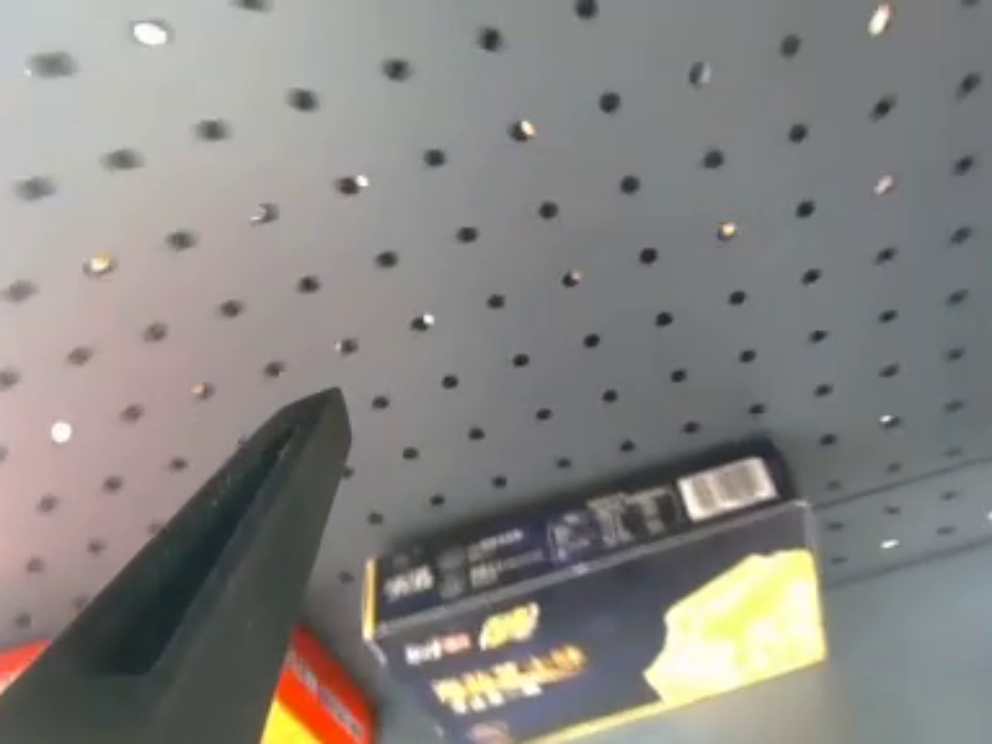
the pegboard @ <629, 231> ↔ the navy box @ <618, 603> distance (inches) = 5
length of the navy box (inches) = 6
the pegboard or the navy box farther away = navy box
